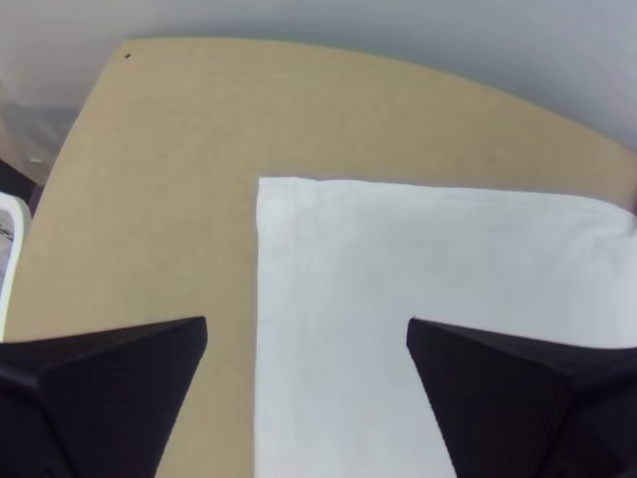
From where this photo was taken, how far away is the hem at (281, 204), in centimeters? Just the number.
24.3
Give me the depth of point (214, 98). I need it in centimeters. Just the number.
27.1
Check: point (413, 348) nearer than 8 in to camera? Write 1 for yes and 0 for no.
1
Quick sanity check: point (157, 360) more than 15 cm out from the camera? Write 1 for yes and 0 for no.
0
